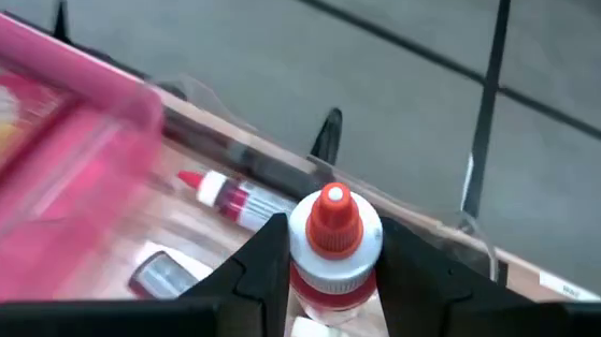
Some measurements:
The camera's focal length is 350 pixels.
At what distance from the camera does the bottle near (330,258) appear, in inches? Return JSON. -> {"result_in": 3.7}
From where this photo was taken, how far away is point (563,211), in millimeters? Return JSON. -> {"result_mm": 1512}
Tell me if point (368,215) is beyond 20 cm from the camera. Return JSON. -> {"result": false}
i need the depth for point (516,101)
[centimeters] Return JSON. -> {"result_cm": 177.0}
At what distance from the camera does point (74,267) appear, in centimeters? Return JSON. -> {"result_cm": 25.9}
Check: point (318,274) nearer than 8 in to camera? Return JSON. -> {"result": true}
